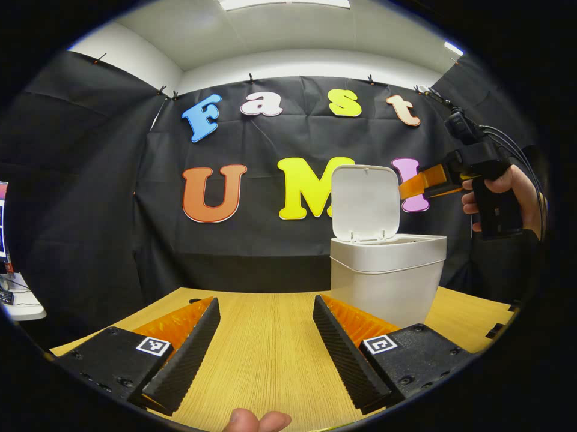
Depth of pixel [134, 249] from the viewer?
669 millimetres
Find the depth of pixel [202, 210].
772 millimetres
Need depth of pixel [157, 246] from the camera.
727 millimetres
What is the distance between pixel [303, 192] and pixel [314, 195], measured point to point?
49 millimetres
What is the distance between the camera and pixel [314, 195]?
822 millimetres
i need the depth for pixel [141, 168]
735 millimetres
